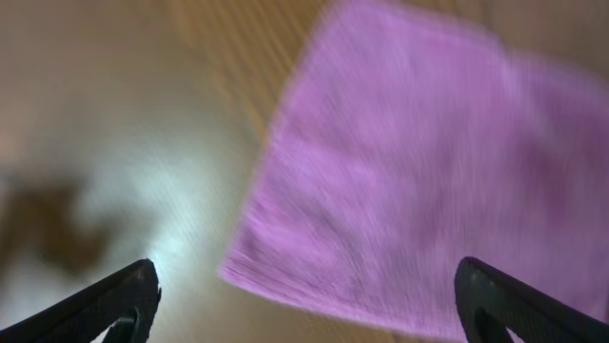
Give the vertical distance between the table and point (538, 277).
roughly 0.000 m

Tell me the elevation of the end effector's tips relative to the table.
roughly 0.166 m

